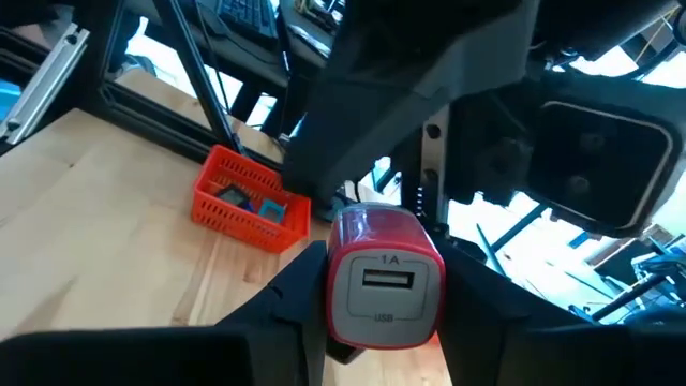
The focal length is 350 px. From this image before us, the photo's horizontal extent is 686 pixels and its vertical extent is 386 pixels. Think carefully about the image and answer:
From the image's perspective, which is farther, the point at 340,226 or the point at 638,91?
the point at 638,91

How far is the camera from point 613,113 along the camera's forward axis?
0.412 feet

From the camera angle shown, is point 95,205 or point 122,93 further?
point 122,93

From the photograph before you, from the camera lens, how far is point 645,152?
0.122m

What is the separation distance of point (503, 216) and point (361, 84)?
400.1 centimetres

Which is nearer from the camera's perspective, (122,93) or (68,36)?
(68,36)

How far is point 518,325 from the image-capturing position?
59 mm

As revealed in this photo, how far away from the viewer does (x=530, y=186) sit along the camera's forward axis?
156 millimetres

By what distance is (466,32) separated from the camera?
3.67 inches

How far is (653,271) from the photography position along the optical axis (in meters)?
2.779

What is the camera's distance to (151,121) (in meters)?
0.506

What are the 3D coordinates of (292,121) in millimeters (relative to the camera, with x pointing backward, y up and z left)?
(-843, 173, 141)

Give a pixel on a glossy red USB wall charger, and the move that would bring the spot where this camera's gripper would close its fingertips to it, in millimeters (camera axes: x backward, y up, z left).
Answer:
[383,272], offset (28, 0, 3)

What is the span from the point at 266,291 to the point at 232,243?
1.315 feet

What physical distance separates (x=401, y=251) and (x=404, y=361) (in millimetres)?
450

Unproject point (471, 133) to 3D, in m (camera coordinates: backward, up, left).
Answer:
(-0.145, 0.025, -0.050)

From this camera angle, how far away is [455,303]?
80 millimetres

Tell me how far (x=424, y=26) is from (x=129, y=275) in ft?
1.193
